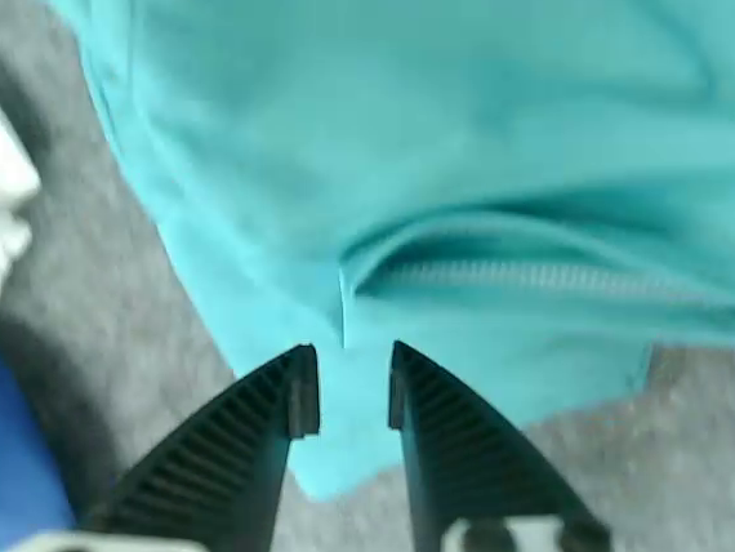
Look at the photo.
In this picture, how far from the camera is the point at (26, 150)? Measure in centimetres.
14.4 cm
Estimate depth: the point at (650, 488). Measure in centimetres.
19.9 cm
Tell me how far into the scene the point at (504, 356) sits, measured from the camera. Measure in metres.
0.175 m
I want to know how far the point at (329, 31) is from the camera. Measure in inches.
5.3 in
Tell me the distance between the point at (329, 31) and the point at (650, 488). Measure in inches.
7.0 in
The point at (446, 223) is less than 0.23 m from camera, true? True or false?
True
